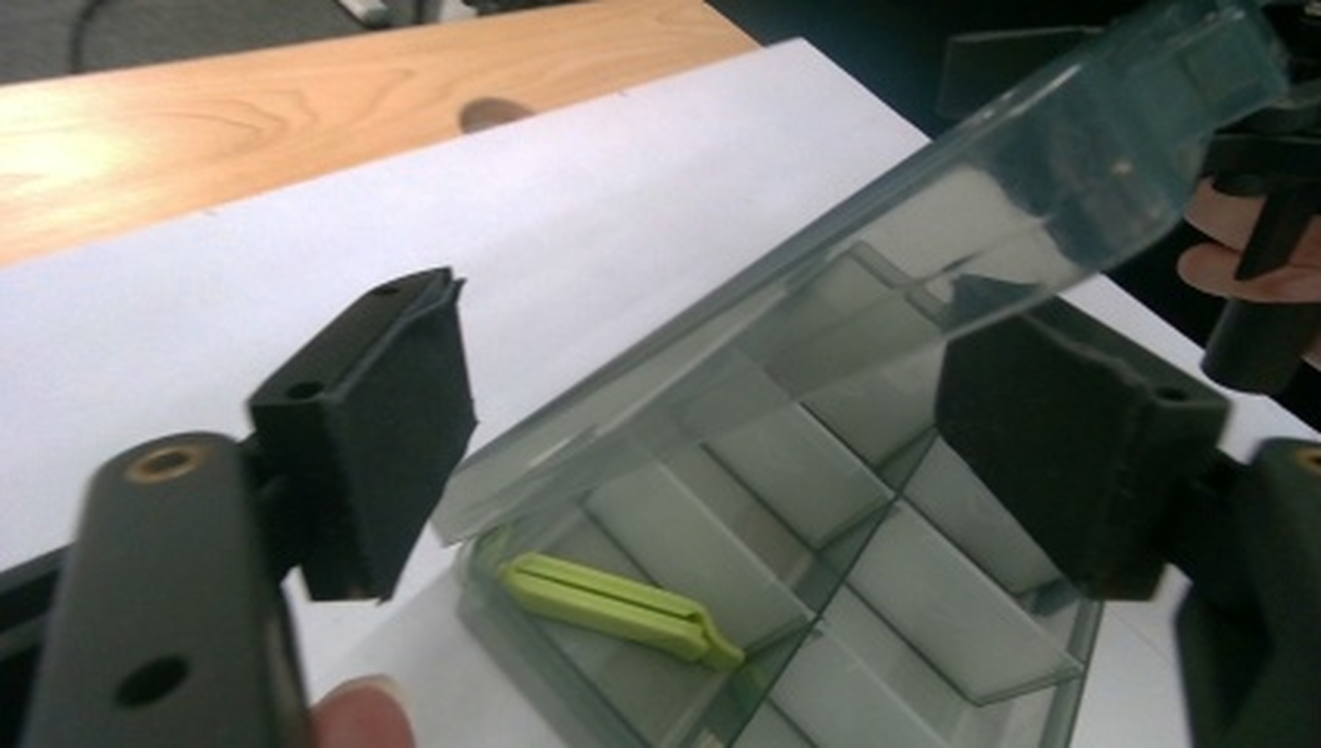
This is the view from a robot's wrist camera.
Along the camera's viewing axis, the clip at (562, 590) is 17 cm out.
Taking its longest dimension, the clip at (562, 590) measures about 6 cm.
